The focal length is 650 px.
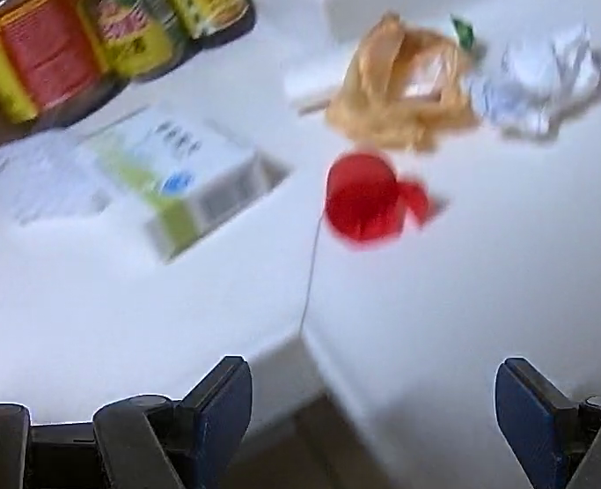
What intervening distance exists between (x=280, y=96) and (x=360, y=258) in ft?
0.65

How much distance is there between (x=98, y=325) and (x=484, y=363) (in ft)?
0.62

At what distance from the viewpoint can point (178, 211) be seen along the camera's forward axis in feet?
1.05

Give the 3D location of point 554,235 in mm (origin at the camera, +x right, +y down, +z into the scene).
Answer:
(102, -3, 250)

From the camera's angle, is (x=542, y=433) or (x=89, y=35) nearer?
(x=542, y=433)

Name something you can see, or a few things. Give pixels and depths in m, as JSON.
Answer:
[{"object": "crumpled white paper ball", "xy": [543, 80], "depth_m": 0.283}, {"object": "orange wrapper", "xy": [406, 85], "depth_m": 0.325}, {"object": "white-green carton", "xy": [178, 173], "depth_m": 0.337}, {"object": "red cap", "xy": [371, 196], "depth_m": 0.282}]

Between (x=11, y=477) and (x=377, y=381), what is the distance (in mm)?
169

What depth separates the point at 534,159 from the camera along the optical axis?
0.960 feet

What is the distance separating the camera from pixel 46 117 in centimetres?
54.1

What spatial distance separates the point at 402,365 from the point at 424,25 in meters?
0.29

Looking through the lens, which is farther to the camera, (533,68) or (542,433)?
(533,68)

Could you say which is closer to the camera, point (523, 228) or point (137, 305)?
point (523, 228)

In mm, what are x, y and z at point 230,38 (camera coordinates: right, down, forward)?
(-66, -185, 572)

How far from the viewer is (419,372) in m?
0.22

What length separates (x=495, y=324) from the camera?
0.23 meters

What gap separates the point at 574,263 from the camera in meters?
0.24

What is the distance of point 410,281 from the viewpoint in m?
0.26

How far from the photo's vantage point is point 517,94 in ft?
0.95
